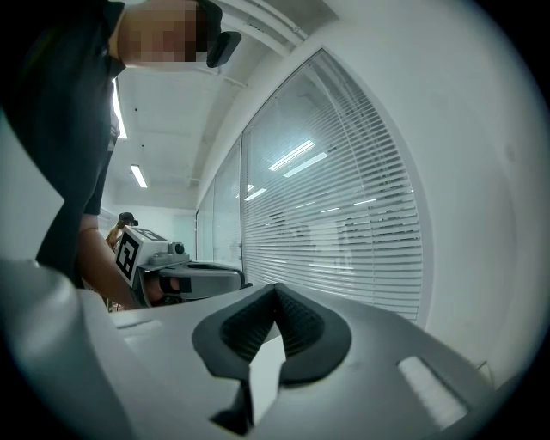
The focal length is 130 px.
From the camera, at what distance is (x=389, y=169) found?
1.140 ft

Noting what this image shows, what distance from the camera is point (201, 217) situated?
3229 millimetres

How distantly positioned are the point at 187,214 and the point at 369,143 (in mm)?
5394

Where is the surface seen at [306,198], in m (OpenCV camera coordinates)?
(0.150, -0.095, 0.621)

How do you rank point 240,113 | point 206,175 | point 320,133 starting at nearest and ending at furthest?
1. point 320,133
2. point 240,113
3. point 206,175

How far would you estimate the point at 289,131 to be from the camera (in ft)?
2.436

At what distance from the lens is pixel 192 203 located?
4503mm

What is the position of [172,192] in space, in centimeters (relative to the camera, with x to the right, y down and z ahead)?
(-394.6, -100.5, 414.2)

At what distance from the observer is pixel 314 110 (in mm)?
591

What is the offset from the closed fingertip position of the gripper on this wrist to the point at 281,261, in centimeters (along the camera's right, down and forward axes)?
(4.0, 19.8, 62.1)

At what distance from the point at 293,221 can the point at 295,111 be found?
72.1 cm

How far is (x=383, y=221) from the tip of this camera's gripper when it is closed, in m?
0.454

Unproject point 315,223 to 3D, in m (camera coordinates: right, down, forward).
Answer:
(0.181, 0.025, 0.571)

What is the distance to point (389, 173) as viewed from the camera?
34.8cm

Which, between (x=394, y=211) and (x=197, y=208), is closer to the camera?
(x=394, y=211)

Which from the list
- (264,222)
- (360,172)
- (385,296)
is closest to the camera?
(385,296)

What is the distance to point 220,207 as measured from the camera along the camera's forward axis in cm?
173.7

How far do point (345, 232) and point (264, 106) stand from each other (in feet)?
4.251

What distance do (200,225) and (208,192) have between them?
46.08 inches

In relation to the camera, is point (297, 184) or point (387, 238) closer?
point (387, 238)

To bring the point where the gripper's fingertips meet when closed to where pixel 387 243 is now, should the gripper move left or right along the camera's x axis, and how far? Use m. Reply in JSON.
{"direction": "right", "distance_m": 0.377}

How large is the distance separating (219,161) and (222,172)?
1.123ft

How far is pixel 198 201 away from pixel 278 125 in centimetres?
437.5

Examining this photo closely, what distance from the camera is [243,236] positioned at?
1110 millimetres

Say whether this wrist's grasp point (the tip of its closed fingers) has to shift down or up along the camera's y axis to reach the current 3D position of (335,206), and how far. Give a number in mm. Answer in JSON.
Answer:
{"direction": "up", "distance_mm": 101}

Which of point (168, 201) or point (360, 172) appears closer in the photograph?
point (360, 172)

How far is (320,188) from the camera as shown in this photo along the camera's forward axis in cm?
56.6
